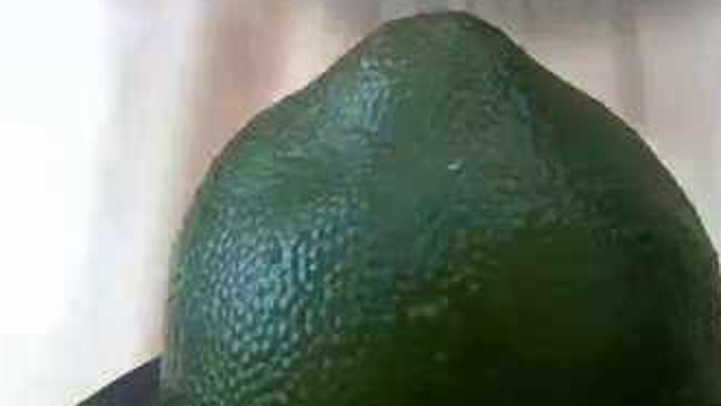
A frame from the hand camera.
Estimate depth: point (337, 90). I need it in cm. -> Roughly 7.7 cm
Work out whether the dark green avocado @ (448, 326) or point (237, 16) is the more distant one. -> Point (237, 16)
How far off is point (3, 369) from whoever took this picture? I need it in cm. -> Roughly 28.5 cm
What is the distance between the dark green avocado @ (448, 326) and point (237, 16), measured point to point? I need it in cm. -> Roughly 27.9 cm
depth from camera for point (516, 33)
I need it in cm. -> Roughly 27.4 cm
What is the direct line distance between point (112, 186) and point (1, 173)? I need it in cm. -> Roughly 6.1 cm
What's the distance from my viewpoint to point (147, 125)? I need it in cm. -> Roughly 30.9 cm
